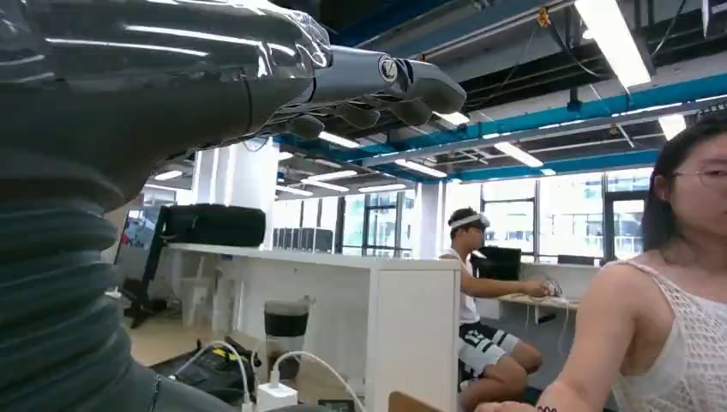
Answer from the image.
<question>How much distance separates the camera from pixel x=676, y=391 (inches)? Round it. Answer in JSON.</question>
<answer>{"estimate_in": 23}</answer>
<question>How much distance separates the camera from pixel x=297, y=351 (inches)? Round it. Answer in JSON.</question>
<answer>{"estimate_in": 27}</answer>
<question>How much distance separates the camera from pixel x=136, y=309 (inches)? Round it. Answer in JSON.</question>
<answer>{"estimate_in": 41}</answer>
